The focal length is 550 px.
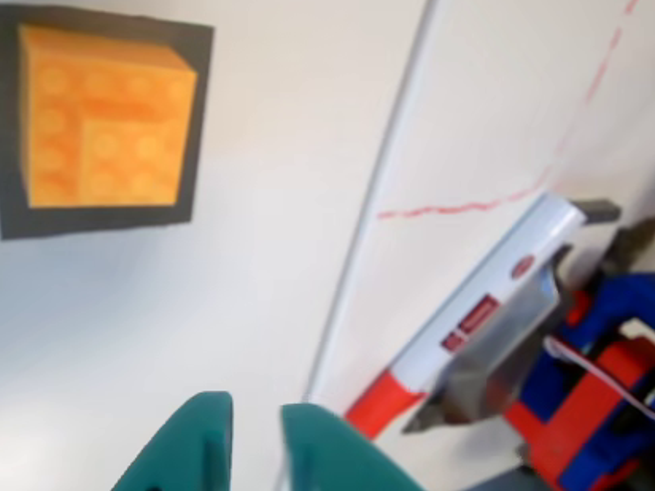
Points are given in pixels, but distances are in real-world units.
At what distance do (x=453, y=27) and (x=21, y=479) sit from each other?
201 mm

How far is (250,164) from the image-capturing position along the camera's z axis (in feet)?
0.517

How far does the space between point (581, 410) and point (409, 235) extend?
14.0cm

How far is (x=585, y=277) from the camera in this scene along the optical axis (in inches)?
12.17

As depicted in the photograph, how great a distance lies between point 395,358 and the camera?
0.255 m

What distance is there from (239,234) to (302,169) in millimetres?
28

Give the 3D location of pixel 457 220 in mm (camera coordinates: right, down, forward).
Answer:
(49, -9, 221)

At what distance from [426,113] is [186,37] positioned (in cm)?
8.3

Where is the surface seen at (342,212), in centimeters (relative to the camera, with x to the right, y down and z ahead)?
(0.5, -1.1, 18.8)

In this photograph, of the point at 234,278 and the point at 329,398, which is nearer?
the point at 234,278

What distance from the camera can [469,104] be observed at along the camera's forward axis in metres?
0.189

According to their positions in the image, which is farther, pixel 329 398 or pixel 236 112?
pixel 329 398

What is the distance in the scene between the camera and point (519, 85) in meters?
0.197

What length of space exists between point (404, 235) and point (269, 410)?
0.093m

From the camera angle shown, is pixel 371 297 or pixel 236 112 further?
pixel 371 297

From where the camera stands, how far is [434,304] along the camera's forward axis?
0.246 m

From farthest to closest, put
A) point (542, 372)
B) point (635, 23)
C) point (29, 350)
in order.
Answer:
point (542, 372), point (635, 23), point (29, 350)

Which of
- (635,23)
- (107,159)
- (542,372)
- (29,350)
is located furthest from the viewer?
(542,372)

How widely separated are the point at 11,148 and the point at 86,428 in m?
0.105

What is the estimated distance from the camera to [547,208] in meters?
0.238

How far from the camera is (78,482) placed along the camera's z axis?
19.5cm

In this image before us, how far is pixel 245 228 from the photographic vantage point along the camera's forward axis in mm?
169

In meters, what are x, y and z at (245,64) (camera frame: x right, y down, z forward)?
(-0.021, -0.045, 0.140)
